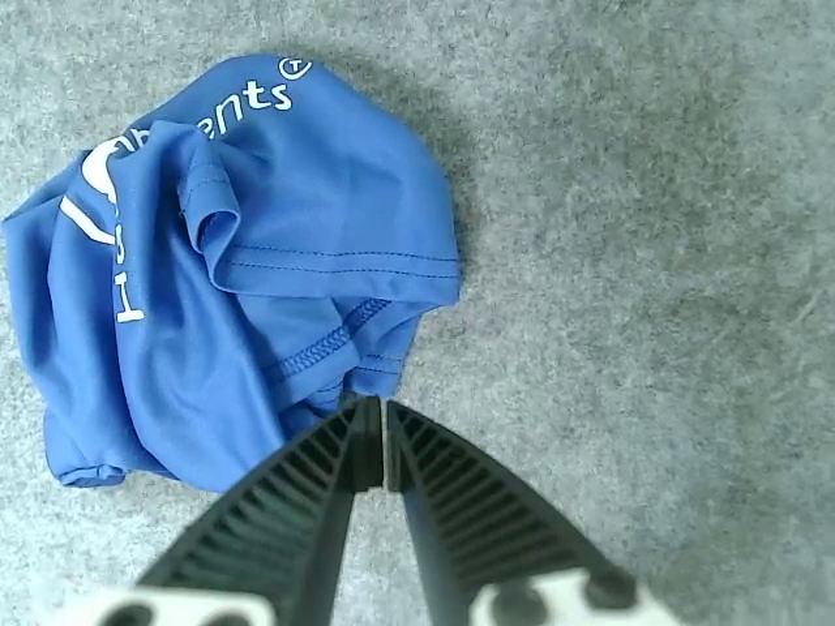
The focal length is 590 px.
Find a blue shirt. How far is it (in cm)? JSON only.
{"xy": [236, 264], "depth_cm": 20.9}
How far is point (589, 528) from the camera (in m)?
0.261
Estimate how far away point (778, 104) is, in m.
0.233
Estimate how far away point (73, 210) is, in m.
0.228
